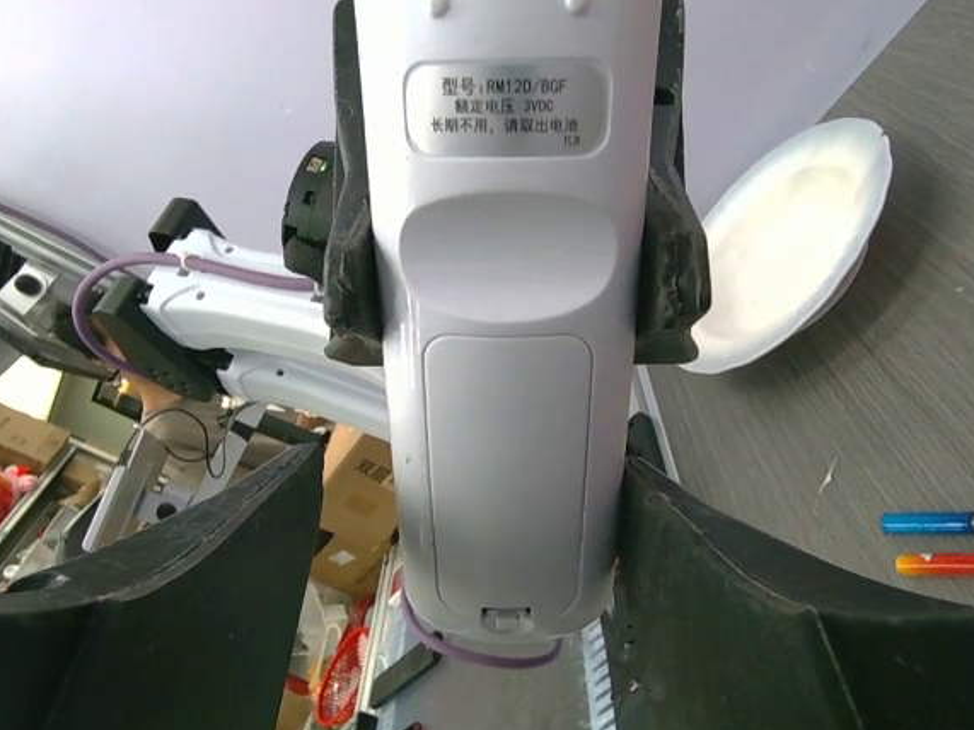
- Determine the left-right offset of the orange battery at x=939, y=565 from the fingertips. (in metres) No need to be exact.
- 0.21 m to the right
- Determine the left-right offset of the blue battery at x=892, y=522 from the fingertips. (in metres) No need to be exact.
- 0.21 m to the right
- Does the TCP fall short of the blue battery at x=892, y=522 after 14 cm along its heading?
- no
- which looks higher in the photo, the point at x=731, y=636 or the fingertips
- the fingertips
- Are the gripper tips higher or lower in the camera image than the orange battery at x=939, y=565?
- higher
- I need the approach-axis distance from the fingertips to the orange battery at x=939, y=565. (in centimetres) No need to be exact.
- about 5 cm
